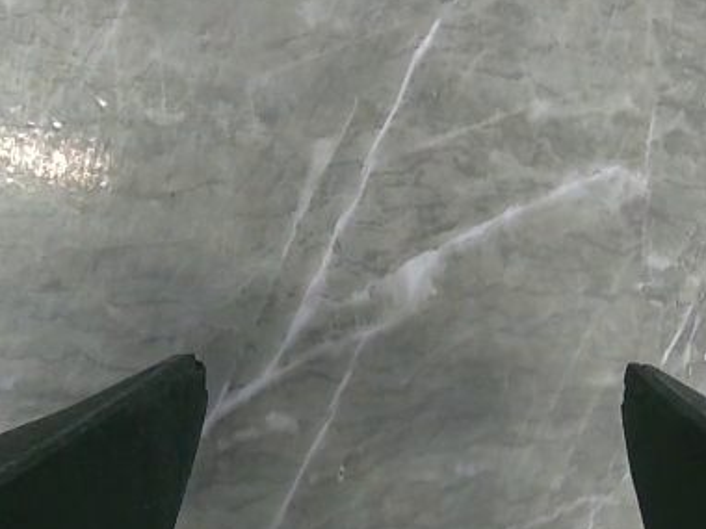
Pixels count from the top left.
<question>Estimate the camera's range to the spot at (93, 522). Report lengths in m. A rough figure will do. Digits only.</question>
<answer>0.11</answer>
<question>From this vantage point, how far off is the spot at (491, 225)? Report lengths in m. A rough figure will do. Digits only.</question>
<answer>0.22</answer>
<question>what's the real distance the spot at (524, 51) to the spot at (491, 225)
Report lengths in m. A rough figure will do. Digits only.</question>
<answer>0.06</answer>
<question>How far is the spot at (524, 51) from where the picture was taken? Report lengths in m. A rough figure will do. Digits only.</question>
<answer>0.22</answer>
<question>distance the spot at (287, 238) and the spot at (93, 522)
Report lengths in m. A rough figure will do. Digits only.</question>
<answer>0.10</answer>
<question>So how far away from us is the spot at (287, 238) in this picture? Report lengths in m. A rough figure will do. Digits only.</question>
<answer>0.20</answer>
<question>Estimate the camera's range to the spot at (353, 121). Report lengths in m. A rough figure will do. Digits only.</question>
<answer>0.20</answer>
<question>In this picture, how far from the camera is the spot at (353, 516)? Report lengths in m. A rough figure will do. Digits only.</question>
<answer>0.21</answer>
